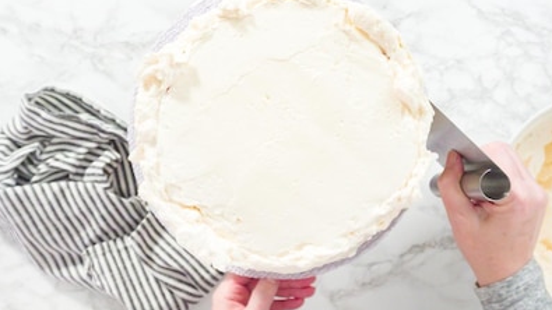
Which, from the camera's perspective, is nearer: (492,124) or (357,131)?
(357,131)

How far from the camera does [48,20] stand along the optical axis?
85cm

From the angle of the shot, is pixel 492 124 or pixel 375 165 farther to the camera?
pixel 492 124

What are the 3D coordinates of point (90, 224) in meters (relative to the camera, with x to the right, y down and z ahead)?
(-0.23, 0.09, 0.83)

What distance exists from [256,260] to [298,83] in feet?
0.52

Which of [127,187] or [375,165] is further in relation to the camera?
[127,187]

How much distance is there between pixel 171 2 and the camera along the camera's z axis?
0.85 m

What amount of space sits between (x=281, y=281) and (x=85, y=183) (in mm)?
290

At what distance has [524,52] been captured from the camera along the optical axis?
33.7 inches

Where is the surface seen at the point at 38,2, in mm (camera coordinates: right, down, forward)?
(-309, -199, 854)

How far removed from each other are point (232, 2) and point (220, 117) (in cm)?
10

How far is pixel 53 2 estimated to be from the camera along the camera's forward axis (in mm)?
853

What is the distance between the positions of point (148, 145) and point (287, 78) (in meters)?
0.13

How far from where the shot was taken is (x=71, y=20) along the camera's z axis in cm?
85

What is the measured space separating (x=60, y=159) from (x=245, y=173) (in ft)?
1.15

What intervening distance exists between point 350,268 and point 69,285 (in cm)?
36

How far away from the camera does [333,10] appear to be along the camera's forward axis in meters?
0.59

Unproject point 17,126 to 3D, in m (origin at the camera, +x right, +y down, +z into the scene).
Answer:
(-0.32, -0.04, 0.83)

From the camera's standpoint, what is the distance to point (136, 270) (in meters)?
0.83

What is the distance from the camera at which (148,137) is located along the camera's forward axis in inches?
22.6

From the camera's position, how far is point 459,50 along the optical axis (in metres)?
0.85
